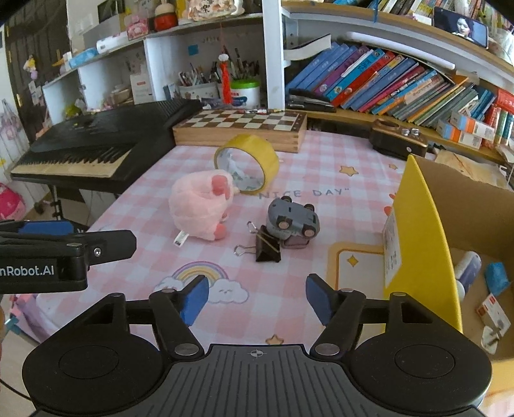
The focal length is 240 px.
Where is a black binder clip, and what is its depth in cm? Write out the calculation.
Location: (267, 249)
Edges: (255, 260), (265, 226)
Apparent span = sqrt((265 - 255)**2 + (260 - 226)**2) = 35 px
Physical span ~ 4.1 cm
Depth = focal length * physical span / apparent span = 240 * 4.1 / 35 = 28.1 cm
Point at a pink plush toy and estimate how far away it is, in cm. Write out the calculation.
Location: (201, 205)
Edges: (191, 236), (211, 170)
Apparent span = sqrt((211 - 191)**2 + (236 - 170)**2) = 69 px
Physical span ~ 8.1 cm
Depth = focal length * physical span / apparent span = 240 * 8.1 / 69 = 28.2 cm
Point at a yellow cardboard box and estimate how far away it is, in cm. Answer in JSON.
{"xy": [418, 231], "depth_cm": 16.8}
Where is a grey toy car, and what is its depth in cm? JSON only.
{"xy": [294, 220], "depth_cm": 25.5}
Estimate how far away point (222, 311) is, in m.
0.225
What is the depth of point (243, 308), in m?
0.227
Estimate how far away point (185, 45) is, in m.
0.719
